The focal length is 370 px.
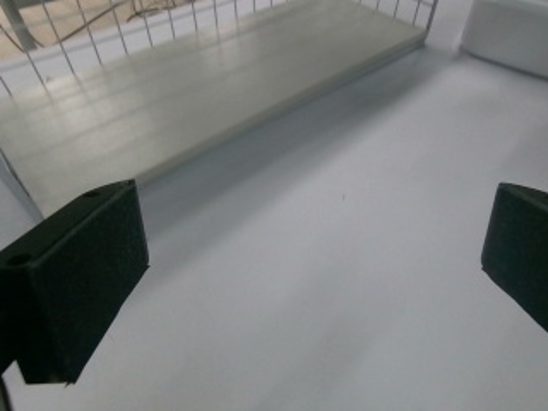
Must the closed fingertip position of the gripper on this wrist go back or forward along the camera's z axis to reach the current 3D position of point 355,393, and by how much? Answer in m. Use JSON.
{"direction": "forward", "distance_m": 0.055}

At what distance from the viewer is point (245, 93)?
11.95 inches

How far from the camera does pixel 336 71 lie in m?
0.33

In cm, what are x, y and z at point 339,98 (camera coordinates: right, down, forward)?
(5.8, -9.4, 32.4)

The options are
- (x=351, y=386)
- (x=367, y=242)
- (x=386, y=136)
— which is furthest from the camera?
(x=386, y=136)

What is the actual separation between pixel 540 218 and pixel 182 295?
17.0 cm

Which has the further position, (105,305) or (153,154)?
(153,154)

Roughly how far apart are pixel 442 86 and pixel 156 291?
11.91 inches

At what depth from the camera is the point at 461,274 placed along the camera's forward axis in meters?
0.21

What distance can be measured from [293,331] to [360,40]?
11.84 inches

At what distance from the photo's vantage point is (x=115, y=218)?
0.08m

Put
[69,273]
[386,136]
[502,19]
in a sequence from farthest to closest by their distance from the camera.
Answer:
[502,19] > [386,136] > [69,273]

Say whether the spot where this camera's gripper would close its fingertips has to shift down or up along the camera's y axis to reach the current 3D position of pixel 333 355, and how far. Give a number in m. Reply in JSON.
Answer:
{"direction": "down", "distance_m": 0.066}

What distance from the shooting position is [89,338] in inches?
2.88

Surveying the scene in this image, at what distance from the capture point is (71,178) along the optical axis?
239mm

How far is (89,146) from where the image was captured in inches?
10.23

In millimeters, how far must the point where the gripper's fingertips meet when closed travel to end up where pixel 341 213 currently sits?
129

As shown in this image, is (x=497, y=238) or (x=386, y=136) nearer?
(x=497, y=238)

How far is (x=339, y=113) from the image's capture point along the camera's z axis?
30.9cm

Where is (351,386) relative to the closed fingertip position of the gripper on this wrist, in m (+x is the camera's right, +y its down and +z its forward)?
(0.021, 0.077, 0.057)

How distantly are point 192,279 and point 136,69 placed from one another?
21.5 centimetres

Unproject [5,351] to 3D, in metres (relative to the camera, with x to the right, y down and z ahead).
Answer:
(-0.044, 0.024, 0.063)

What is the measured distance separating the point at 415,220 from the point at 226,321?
0.13 meters

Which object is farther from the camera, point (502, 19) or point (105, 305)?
point (502, 19)

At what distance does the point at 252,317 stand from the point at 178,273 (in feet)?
0.16

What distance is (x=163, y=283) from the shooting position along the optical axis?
8.11 inches

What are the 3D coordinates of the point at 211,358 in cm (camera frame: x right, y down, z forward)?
(-3.0, 7.3, 17.8)
